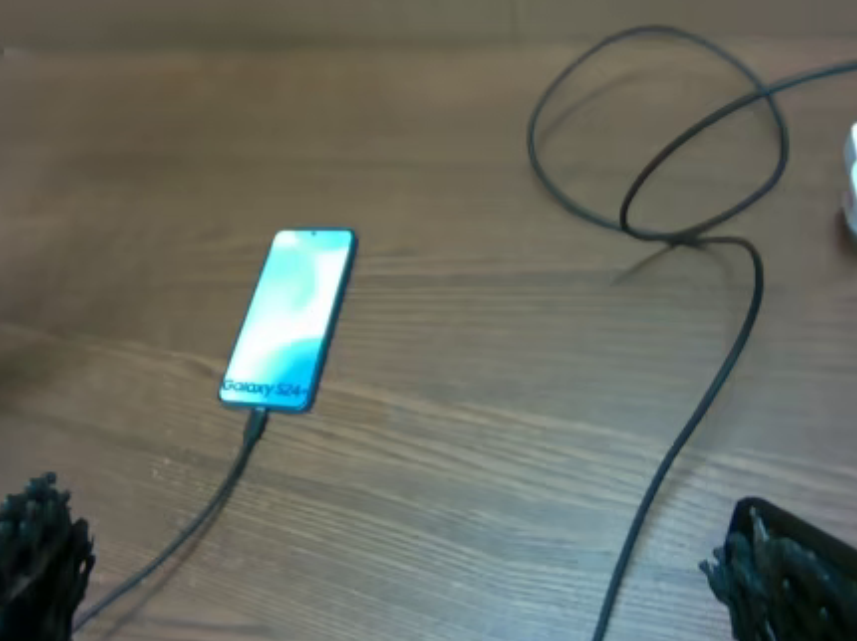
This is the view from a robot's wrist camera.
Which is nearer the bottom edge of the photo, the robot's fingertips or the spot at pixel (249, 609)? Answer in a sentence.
The spot at pixel (249, 609) is nearer the bottom of the photo than the robot's fingertips.
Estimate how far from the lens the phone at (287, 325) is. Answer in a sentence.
The camera sees the phone at (287, 325) at a depth of 19.6 inches.
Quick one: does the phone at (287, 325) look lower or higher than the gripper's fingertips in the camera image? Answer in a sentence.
The phone at (287, 325) is higher in the camera image.
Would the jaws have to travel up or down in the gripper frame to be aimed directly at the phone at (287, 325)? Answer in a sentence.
To aim directly at the phone at (287, 325), the end effector must shift, in its own frame, down.
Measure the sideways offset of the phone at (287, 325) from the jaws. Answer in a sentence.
To be in line with the phone at (287, 325), the fingertips should slide 3.9 inches left.
